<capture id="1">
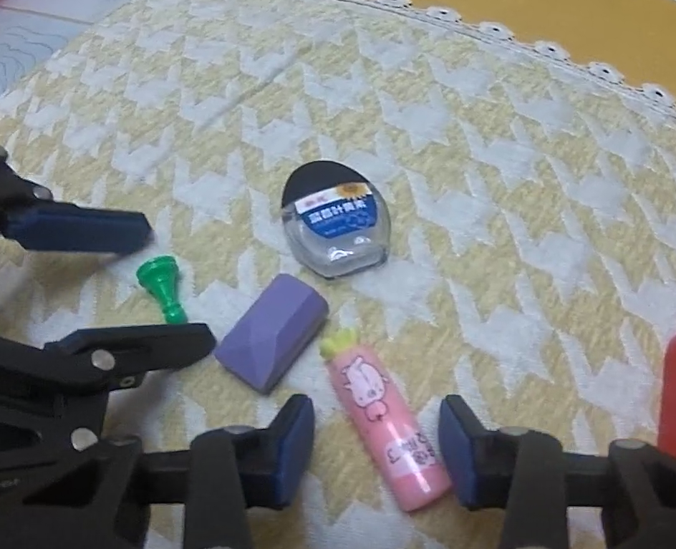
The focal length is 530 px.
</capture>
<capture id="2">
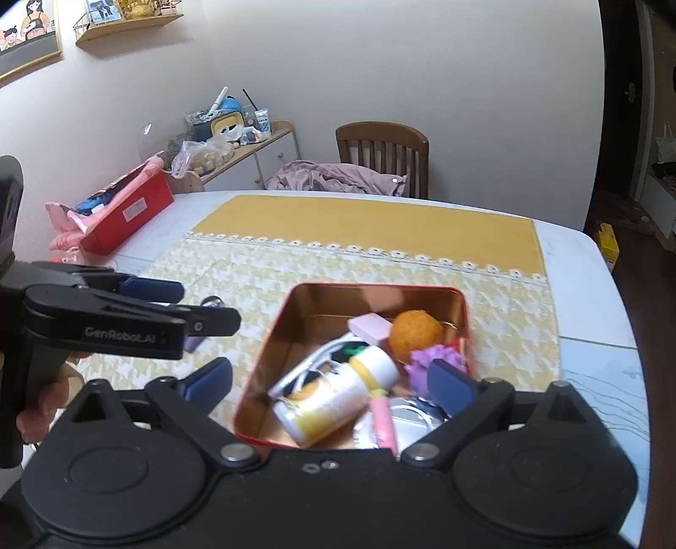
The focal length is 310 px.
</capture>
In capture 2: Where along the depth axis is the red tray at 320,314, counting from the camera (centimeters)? 37.0
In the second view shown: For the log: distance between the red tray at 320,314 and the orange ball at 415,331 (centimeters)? 13.0
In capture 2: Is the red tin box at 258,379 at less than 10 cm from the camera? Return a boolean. false
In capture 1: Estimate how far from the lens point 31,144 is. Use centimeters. 25.8
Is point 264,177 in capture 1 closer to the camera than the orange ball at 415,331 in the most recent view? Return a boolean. true
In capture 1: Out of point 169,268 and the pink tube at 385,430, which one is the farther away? point 169,268
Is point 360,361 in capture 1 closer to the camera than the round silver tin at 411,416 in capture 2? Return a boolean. true
